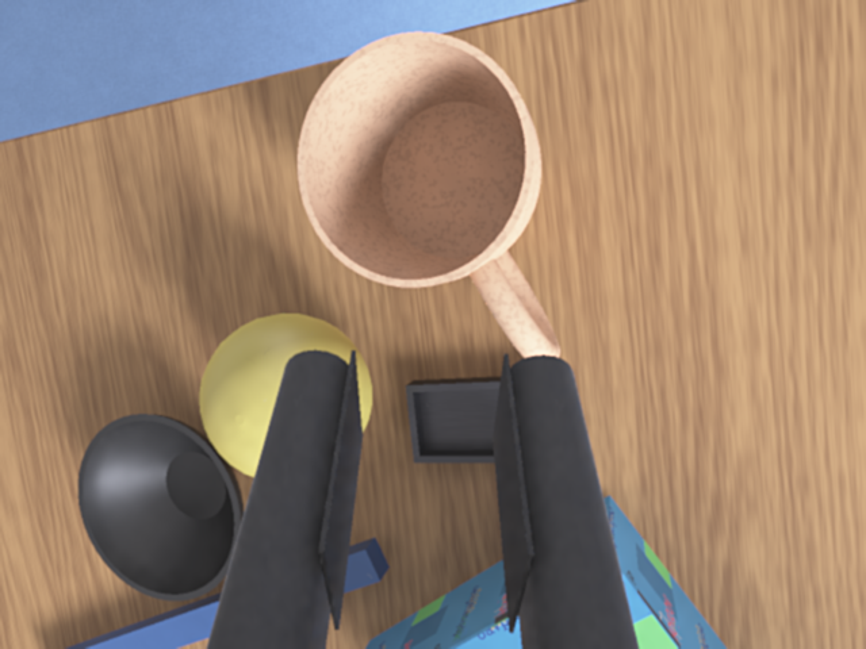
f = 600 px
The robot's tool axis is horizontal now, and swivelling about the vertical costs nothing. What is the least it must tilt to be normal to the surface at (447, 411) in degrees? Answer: 90
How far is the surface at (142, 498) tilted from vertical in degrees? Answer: 48
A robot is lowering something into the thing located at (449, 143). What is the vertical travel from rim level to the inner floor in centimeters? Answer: 6
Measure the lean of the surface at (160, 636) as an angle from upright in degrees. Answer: 90
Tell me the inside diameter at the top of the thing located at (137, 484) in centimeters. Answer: 8
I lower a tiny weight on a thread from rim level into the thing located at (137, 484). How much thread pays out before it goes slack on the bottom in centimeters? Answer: 3
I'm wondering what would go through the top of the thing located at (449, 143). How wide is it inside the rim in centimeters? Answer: 7
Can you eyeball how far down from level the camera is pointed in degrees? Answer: 72
